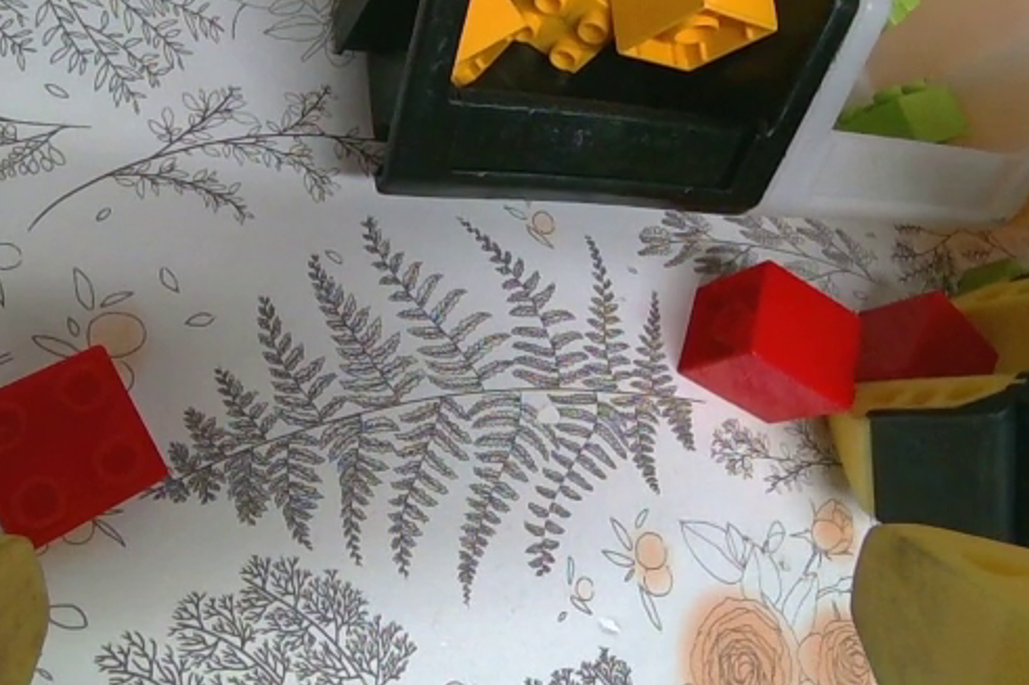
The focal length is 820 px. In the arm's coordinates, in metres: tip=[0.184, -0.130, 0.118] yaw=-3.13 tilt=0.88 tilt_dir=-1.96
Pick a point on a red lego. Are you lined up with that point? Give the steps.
Red lego: pixel (59, 447)
Where the gripper would land if lowered vertically: (246, 562)
Error right in the picture ≈ -0.043 m
Error up in the picture ≈ 0.021 m
Picture right, in the arm's axes = (cos(yaw), sin(yaw)) = (cos(-3.13), sin(-3.13)) = (-1.000, -0.012)
Picture up, in the arm's axes = (-sin(yaw), cos(yaw)) = (0.012, -1.000)
Move = error right × picture right + error up × picture up = -0.043 × (-1.000, -0.012) + 0.021 × (0.012, -1.000) = (0.043, -0.020) m
New position = tip + move = (0.184, -0.130) + (0.043, -0.020) = (0.227, -0.150) m
Length of the move = √(0.043² + (-0.020)²) = 0.047 m
Lined up (within 0.02 m)? 0.047 ≥ 0.02, so no
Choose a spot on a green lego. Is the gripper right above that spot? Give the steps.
Green lego: pixel (921, 112)
Where the gripper would land if lowered vertically: (246, 562)
Error right in the picture ≈ 0.220 m
Error up in the picture ≈ 0.147 m
Picture right, in the arm's axes = (cos(yaw), sin(yaw)) = (cos(-3.13), sin(-3.13)) = (-1.000, -0.012)
Picture up, in the arm's axes = (-sin(yaw), cos(yaw)) = (0.012, -1.000)
Move = error right × picture right + error up × picture up = 0.220 × (-1.000, -0.012) + 0.147 × (0.012, -1.000) = (-0.218, -0.150) m
New position = tip + move = (0.184, -0.130) + (-0.218, -0.150) = (-0.034, -0.280) m
Length of the move = √((-0.218)² + (-0.150)²) = 0.265 m
Lined up (within 0.02 m)? 0.265 ≥ 0.02, so no
